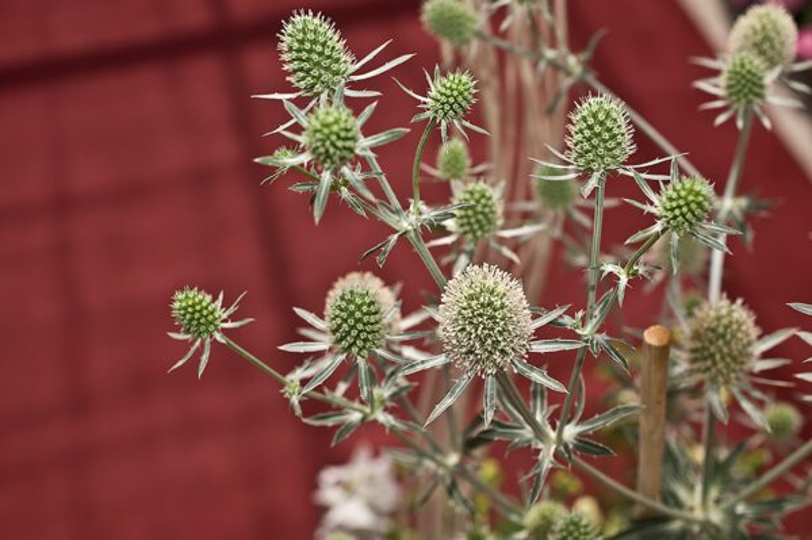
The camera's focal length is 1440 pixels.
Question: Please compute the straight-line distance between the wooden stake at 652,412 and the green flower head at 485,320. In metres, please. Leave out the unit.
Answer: 0.075

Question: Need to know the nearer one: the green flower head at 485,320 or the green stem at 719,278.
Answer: green flower head

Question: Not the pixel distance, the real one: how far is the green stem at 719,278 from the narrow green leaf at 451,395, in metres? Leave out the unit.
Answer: 0.154

